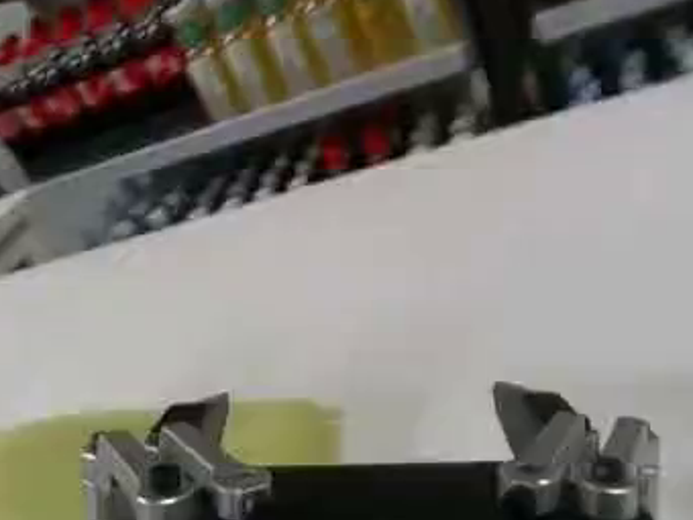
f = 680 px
### What's the additional depth of point <86, 345> compared with point <647, 219>?
about 5.3 inches

### What's farther from the viewpoint: point <268, 376> or point <186, 198>?
point <186, 198>

### What's the camera's distance to point <427, 239>?
about 17.3 inches

### please estimate depth for point <259, 237>
about 21.3 inches

### Compute the depth of point <457, 149> in camera coordinates.
about 20.8 inches

### What's the distance between point <86, 345> and point <268, 376>?
about 7.5 inches

### How far from point <457, 149> is point <186, 198>?
about 35.1 inches

